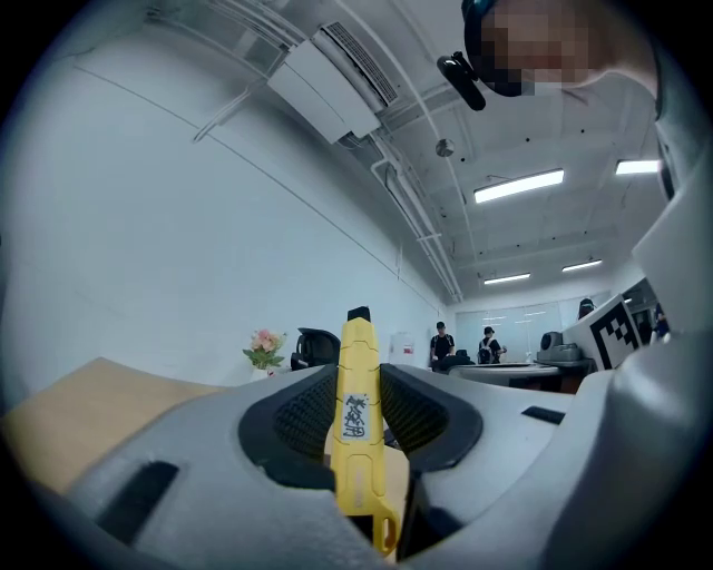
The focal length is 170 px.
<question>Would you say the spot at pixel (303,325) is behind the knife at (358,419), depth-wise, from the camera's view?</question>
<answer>yes</answer>
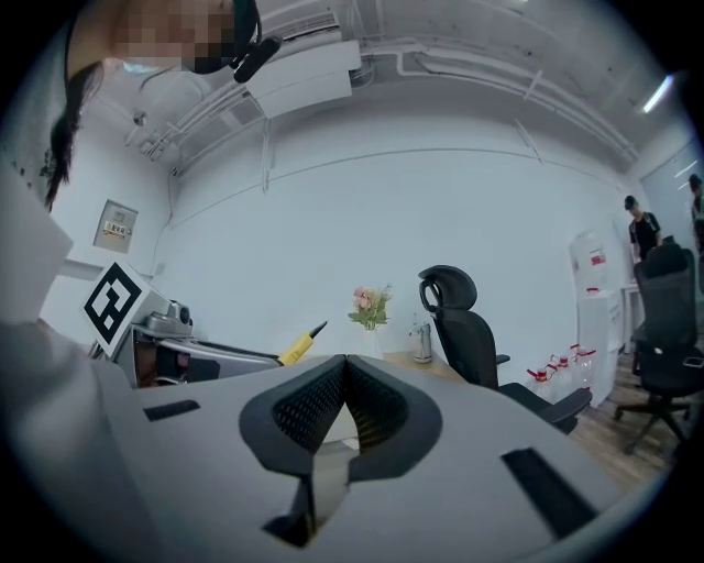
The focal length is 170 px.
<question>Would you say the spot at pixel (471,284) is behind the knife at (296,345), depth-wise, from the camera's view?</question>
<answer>yes</answer>
